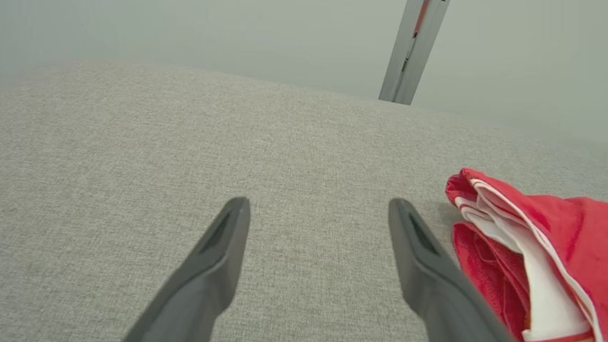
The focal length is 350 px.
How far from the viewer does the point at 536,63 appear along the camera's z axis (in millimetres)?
708

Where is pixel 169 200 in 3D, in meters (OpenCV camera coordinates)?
(-0.091, 0.020, 0.235)

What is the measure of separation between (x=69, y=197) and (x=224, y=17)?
551mm

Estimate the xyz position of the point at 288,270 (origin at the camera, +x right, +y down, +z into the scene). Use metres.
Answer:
(-0.009, 0.059, 0.204)

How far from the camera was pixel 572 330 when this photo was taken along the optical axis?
0.514ft

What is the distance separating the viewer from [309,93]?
1.408 feet

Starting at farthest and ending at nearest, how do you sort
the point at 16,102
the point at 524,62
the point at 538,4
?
the point at 524,62 → the point at 538,4 → the point at 16,102

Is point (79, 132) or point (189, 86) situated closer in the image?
point (79, 132)

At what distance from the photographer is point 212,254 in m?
0.079

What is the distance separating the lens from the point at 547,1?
0.644 meters

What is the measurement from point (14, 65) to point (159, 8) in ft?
1.186

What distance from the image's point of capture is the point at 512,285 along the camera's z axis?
0.194 metres

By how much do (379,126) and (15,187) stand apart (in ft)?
1.040

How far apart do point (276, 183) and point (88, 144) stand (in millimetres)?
152

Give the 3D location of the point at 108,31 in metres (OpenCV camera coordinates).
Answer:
(-0.388, -0.279, 0.697)

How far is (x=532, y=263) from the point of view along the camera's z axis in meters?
0.183

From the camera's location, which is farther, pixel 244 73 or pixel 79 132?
pixel 244 73

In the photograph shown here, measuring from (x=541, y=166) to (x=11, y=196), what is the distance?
45.7cm

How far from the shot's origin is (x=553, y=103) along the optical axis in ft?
2.478

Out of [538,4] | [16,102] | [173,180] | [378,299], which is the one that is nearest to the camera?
[378,299]

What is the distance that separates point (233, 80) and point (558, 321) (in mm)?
387

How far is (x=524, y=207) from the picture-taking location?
20.6cm

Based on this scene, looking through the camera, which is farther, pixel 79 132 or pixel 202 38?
pixel 202 38
